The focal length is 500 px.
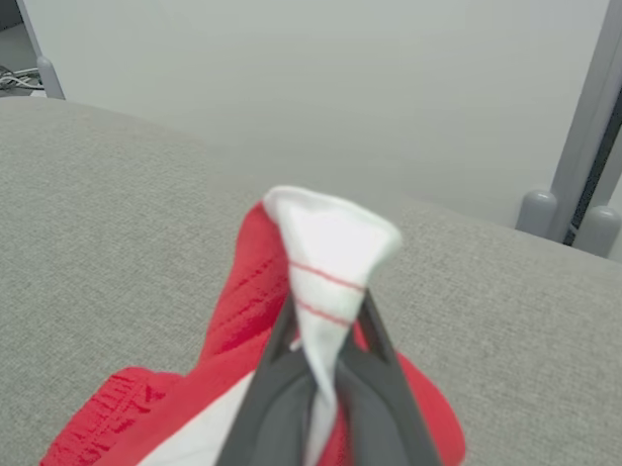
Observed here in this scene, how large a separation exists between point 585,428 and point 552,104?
1.332 feet

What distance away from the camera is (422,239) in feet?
1.06

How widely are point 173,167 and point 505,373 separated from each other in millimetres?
299

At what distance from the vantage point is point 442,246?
316mm

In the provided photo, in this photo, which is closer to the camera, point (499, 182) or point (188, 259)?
point (188, 259)

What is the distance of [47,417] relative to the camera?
214 millimetres

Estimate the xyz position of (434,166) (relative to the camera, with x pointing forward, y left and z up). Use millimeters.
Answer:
(630, -158, 86)

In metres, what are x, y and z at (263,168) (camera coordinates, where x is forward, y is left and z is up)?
(0.414, 0.039, 0.054)

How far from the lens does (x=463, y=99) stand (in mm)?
565

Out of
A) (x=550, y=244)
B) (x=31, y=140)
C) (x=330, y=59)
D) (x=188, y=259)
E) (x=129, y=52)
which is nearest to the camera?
(x=188, y=259)

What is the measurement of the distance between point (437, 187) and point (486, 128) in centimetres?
10.5

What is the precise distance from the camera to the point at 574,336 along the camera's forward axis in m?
0.24

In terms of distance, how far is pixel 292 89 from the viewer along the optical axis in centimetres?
69.9

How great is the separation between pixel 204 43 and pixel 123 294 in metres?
0.57

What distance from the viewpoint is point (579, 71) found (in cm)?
48.3

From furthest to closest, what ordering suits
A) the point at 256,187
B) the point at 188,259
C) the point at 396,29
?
the point at 396,29 > the point at 256,187 > the point at 188,259

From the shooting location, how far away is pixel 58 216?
0.34 m

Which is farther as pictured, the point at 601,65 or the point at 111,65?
the point at 111,65

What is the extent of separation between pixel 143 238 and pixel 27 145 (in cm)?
20.8

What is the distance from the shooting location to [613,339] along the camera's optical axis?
0.796 ft

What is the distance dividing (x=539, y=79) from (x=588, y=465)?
0.43m

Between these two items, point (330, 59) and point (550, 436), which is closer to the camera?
point (550, 436)

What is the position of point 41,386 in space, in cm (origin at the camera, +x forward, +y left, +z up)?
(22.8, 12.5, -7.1)
